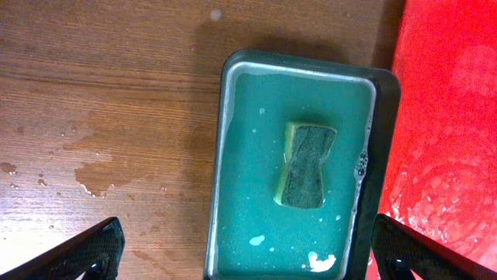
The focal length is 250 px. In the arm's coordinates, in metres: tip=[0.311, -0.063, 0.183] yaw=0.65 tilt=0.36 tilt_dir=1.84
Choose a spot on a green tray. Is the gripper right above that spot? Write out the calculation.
Green tray: at (248, 260)
Where the gripper would land: (224, 151)
Gap right in the picture ≈ 0.029 m
Gap up in the picture ≈ -0.134 m
Picture right, in the arm's axes = (cos(yaw), sin(yaw)) = (cos(0.65), sin(0.65)) = (0.796, 0.605)
Picture up, in the arm's axes = (-sin(yaw), cos(yaw)) = (-0.605, 0.796)
Move = gap right × picture right + gap up × picture up = 0.029 × (0.796, 0.605) + (-0.134) × (-0.605, 0.796) = (0.104, -0.089) m
Goal = tip + move = (0.311, -0.063) + (0.104, -0.089) = (0.415, -0.152) m
Distance to move = √(0.104² + (-0.089)²) = 0.137 m
Lined up (within 0.02 m)? 0.137 ≥ 0.02, so no
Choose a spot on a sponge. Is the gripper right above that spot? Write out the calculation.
Sponge: at (305, 165)
Where the gripper would land: (224, 151)
Gap right in the picture ≈ 0.088 m
Gap up in the picture ≈ -0.014 m
Picture right, in the arm's axes = (cos(yaw), sin(yaw)) = (cos(0.65), sin(0.65)) = (0.796, 0.605)
Picture up, in the arm's axes = (-sin(yaw), cos(yaw)) = (-0.605, 0.796)
Move = gap right × picture right + gap up × picture up = 0.088 × (0.796, 0.605) + (-0.014) × (-0.605, 0.796) = (0.079, 0.042) m
Goal = tip + move = (0.311, -0.063) + (0.079, 0.042) = (0.390, -0.021) m
Distance to move = √(0.079² + 0.042²) = 0.089 m
Lined up (within 0.02 m)? 0.089 ≥ 0.02, so no
